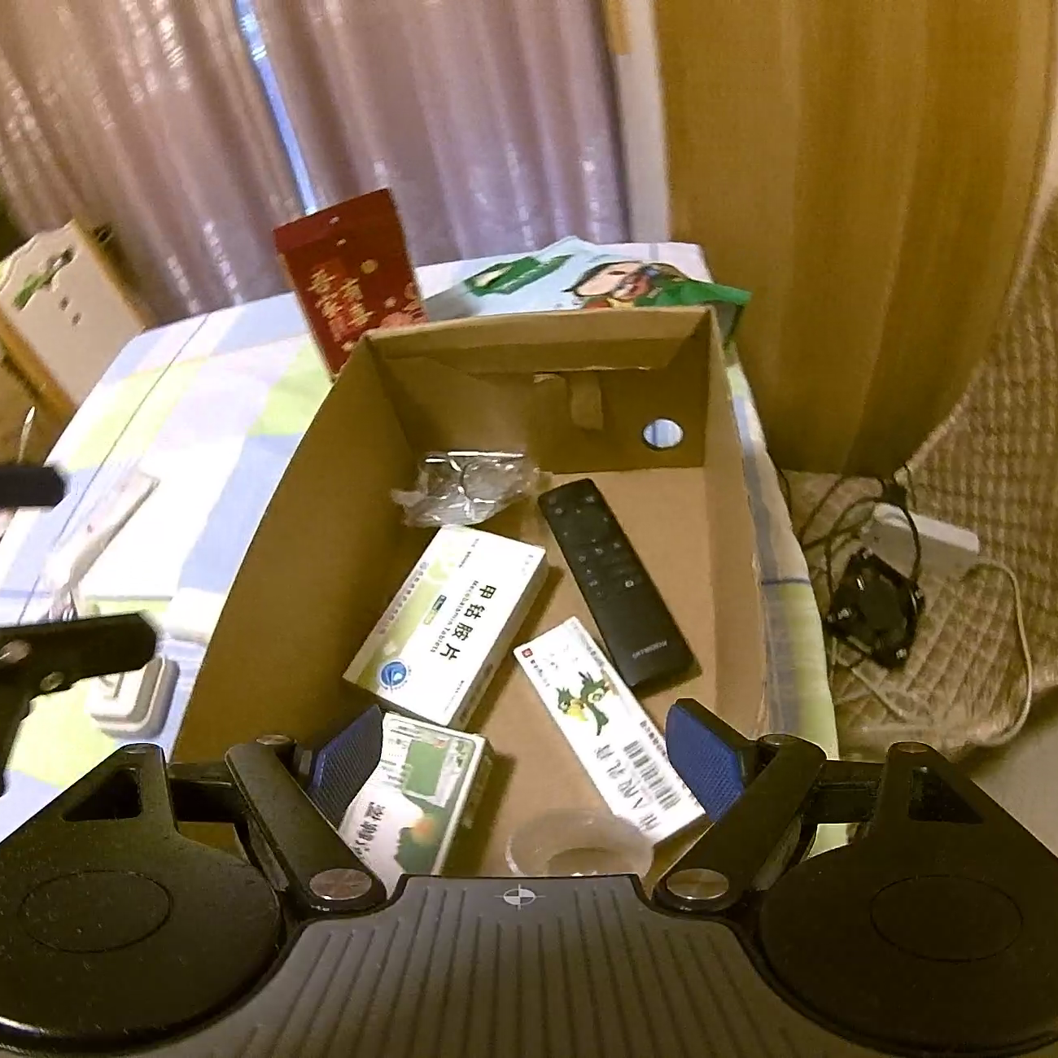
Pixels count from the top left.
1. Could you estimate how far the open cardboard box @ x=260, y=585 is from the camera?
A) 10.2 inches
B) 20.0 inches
A) 10.2 inches
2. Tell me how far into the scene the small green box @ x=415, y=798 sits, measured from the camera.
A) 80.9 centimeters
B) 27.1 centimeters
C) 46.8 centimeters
B) 27.1 centimeters
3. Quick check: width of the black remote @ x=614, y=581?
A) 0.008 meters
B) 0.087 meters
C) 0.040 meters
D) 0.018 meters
C) 0.040 meters
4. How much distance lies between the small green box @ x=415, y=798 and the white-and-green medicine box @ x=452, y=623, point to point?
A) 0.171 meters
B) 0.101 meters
B) 0.101 meters
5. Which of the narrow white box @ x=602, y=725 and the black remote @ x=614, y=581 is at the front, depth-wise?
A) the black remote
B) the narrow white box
B) the narrow white box
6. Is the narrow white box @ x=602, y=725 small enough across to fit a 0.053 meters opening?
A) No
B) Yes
B) Yes
